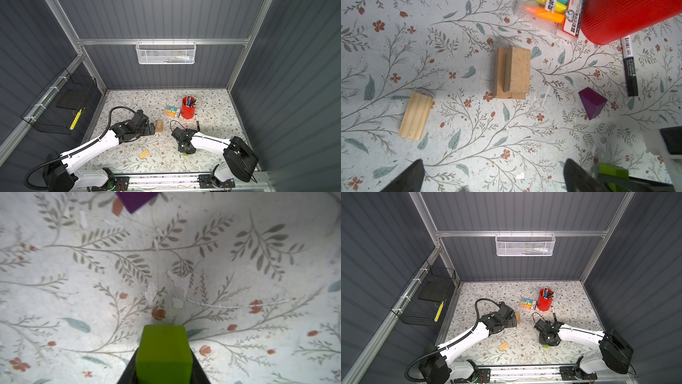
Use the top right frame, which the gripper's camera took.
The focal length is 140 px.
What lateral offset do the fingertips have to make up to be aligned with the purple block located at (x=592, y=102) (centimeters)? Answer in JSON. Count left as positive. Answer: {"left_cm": -18.9}
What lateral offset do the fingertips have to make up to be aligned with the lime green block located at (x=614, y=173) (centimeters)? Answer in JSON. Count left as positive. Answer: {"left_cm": -21.0}
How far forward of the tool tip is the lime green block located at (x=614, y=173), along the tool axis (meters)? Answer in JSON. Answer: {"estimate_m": 0.091}
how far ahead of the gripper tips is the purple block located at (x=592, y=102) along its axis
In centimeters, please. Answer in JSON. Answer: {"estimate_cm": 16.4}
